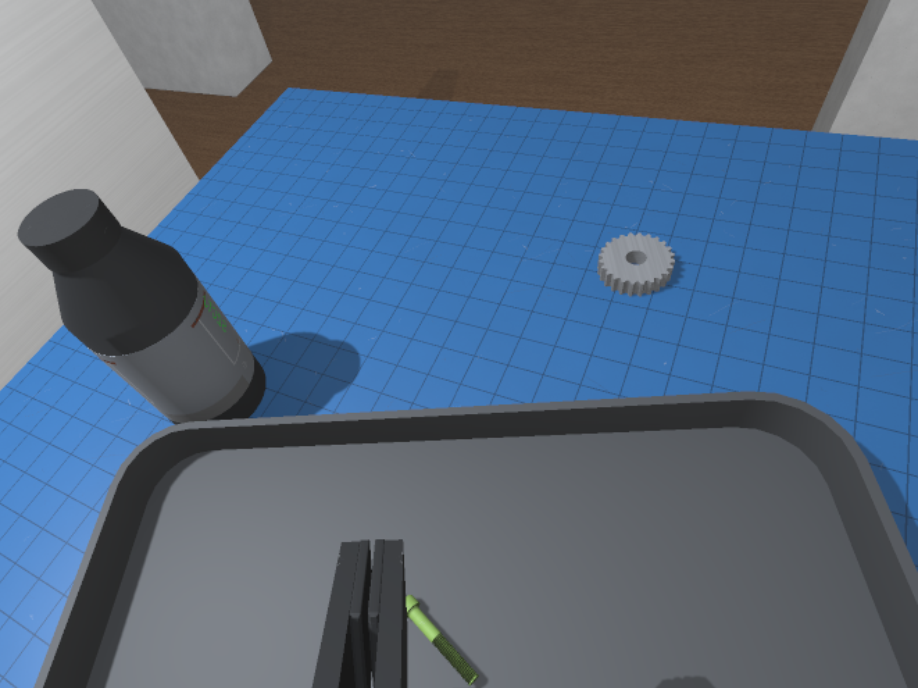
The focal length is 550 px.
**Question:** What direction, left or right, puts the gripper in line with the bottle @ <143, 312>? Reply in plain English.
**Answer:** left

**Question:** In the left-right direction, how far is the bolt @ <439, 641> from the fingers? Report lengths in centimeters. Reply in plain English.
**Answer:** For the bolt @ <439, 641>: 1.8 cm right.

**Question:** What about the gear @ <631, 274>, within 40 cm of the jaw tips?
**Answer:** Yes.

